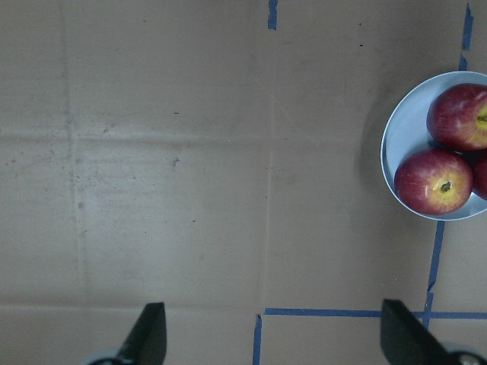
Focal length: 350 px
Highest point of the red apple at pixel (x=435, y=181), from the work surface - 7.2 centimetres
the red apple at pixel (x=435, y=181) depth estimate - 38.8 centimetres
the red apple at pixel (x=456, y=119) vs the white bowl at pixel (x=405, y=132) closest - the red apple
